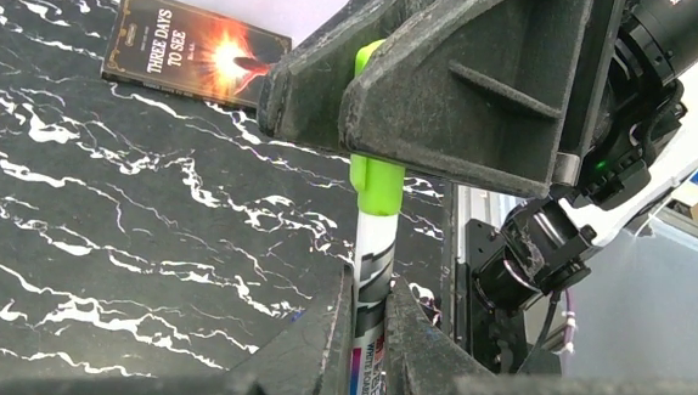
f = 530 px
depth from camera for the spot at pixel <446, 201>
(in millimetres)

652 millimetres, roughly.

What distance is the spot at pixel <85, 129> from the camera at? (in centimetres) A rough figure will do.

About 51 centimetres.

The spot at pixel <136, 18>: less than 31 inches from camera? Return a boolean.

True

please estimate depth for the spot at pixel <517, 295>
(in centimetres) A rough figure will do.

Depth: 53 centimetres.

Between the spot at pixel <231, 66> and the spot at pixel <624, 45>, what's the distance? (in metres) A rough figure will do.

It comes to 0.50 metres.

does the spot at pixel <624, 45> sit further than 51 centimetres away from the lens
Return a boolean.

False

